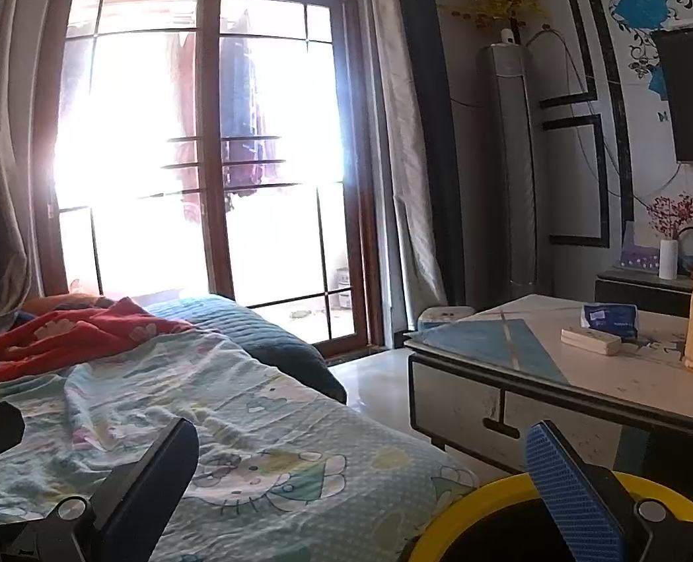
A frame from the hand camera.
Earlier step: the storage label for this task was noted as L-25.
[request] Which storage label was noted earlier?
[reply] The storage label noted earlier was L-25.
[request] Say the depth of the white remote-like bar near (590, 340).
[reply] 82.3 cm
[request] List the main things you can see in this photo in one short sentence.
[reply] There is a bed with patterned bedding, a red blanket, glass doors, curtains, a low table, a white vase with red flowers and a yellow-rimmed container.
[request] Checking: how far is the spot at pixel (528, 322) from my camera right now?
[reply] 109.2 cm
[request] camera to the spot at pixel (349, 371) distance pls
[reply] 205.9 cm
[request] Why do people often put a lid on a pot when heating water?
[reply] A lid keeps heat in, so the water boils faster.
[request] Which object, the low table near (630, 394) or the spot at pixel (242, 10), has more distance to the camera?
[reply] the spot at pixel (242, 10)
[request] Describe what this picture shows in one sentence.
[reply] A gripper's two fingers reach into a home interior with a cartoon-patterned bed cover, a low table and bright glass doors in the background.
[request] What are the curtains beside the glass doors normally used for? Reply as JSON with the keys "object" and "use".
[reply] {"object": "curtains", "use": "blocking light and giving privacy"}
